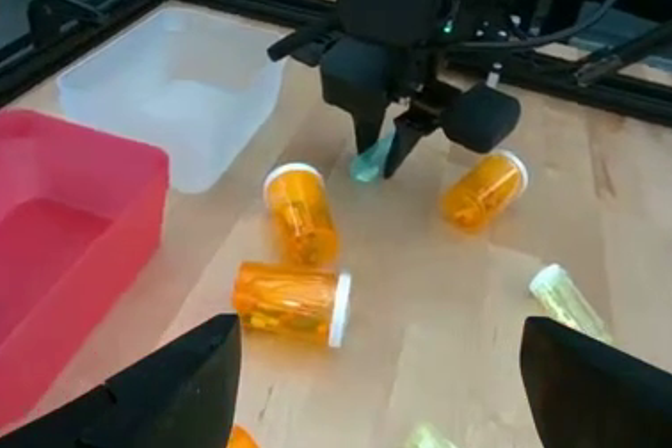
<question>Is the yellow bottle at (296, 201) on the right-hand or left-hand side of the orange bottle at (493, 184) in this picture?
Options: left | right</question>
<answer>left</answer>
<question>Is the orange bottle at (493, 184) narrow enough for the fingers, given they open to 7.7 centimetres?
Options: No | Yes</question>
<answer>Yes</answer>
